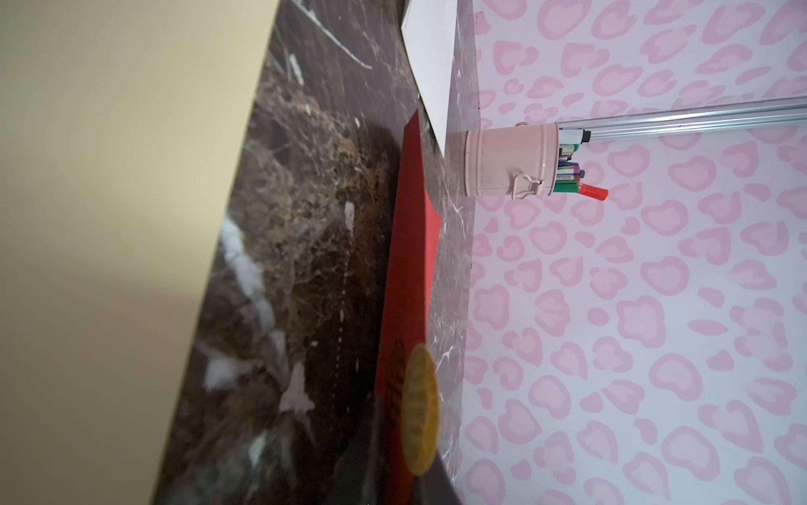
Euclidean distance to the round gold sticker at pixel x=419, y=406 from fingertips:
3.1 centimeters
